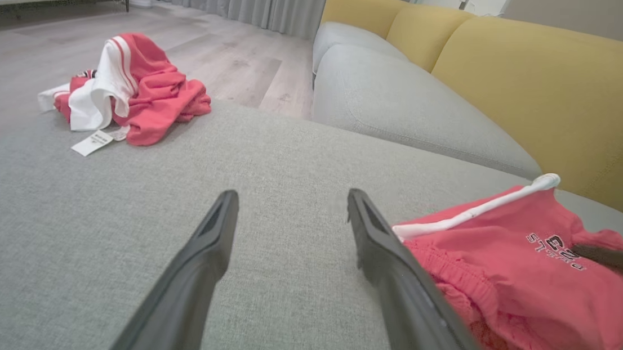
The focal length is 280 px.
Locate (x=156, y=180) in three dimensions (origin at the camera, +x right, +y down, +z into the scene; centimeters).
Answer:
(-14.6, 0.6, 24.9)

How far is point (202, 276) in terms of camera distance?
70mm

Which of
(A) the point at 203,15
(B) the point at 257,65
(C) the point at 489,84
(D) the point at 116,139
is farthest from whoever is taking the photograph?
(A) the point at 203,15

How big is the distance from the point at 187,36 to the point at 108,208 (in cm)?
237.3

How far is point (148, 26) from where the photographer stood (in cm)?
211.2

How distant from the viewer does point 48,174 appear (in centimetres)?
22.4

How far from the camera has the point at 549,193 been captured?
33.4 centimetres

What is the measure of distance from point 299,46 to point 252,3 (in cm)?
94.9

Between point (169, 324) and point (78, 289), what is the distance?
0.547 feet

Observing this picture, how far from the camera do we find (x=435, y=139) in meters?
0.671

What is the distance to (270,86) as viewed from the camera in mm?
1694

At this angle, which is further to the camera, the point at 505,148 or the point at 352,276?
the point at 505,148

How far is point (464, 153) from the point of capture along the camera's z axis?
675mm

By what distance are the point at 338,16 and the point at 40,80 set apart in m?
2.332

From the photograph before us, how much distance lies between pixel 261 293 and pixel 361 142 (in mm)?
308

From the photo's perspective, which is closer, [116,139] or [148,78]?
[116,139]

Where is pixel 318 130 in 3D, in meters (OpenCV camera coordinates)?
(0.011, -0.072, 0.448)

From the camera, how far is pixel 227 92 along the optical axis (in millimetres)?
1442

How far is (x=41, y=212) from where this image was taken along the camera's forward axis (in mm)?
194

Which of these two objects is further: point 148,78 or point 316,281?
point 148,78

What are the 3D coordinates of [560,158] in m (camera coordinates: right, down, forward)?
(0.655, -0.042, 0.746)

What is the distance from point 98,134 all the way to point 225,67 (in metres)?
1.651

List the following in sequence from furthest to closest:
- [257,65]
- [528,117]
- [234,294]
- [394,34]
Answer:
[394,34], [257,65], [528,117], [234,294]
